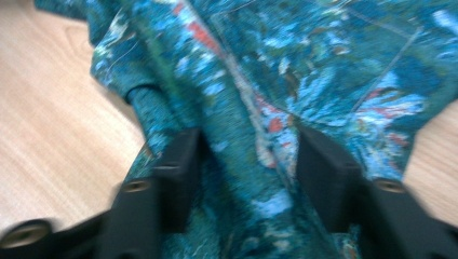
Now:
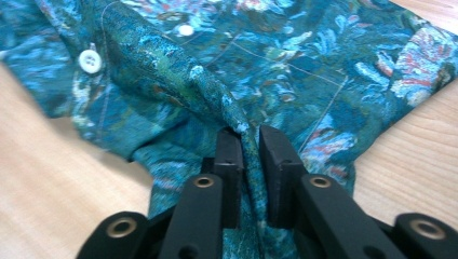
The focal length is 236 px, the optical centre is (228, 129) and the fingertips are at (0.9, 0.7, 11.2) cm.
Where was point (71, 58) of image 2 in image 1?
out of view
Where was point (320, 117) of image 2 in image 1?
[380, 74]
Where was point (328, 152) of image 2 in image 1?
[390, 116]
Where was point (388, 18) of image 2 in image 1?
out of view
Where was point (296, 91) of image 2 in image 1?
[352, 42]
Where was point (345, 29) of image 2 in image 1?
out of view
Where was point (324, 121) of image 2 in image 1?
[386, 79]
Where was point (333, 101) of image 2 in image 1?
[399, 57]
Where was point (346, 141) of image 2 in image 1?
[412, 105]
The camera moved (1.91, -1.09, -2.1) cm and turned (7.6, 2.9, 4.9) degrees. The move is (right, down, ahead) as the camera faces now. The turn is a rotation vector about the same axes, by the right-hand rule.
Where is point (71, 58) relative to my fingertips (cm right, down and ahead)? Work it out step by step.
In image 1: out of view, so can't triangulate
Estimated depth ≈ 18.7 cm
Right of the camera ≈ -12.6 cm
Down from the camera ≈ -5.7 cm
Offset = (right, down, depth) - fingertips = (-12.6, -5.7, 18.7) - (0.9, 0.7, 11.2) = (-13.5, -6.4, 7.5) cm
Between the fingers? no
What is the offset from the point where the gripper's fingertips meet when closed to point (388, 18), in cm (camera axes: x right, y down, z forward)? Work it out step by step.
In image 1: out of view, so can't triangulate
Estimated depth ≈ 19.2 cm
Right of the camera ≈ 13.2 cm
Down from the camera ≈ -9.1 cm
Offset = (right, down, depth) - fingertips = (13.2, -9.1, 19.2) - (0.9, 0.7, 11.2) = (12.3, -9.8, 8.0) cm
Between the fingers? no
